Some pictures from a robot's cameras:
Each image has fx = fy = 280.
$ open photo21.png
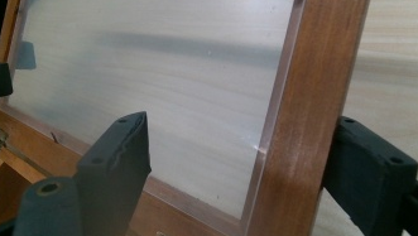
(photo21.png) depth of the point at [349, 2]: 0.076 meters.
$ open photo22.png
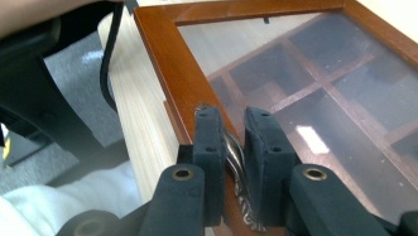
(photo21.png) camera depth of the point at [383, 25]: 0.188 meters.
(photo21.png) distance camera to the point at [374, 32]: 0.189 meters.
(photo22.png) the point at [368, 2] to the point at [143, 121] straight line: 0.300 meters.
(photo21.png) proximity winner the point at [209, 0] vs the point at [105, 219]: The point at [105, 219].
